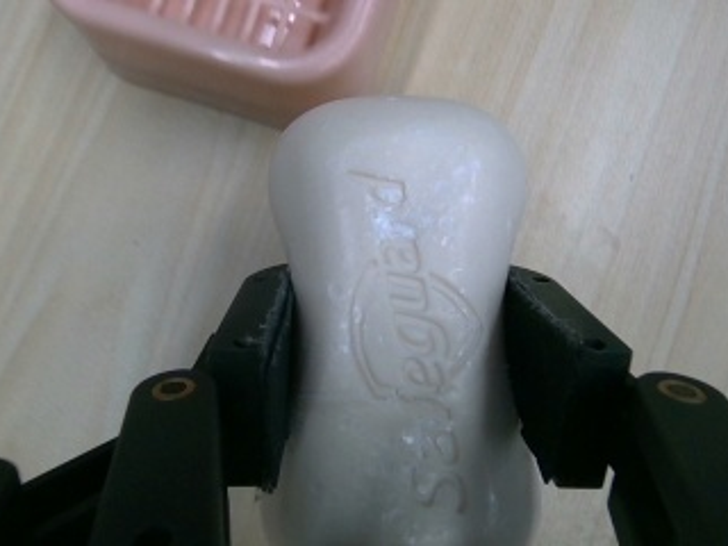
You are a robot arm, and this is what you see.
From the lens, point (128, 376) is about 0.142 metres away.
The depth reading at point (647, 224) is 0.149 metres.
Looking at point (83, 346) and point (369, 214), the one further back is point (83, 346).
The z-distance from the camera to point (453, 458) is 0.071 metres.
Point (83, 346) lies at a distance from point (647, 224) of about 0.171 metres.
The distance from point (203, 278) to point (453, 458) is 0.098 metres.
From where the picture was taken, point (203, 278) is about 0.144 metres away.
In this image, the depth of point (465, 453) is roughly 0.072 metres.
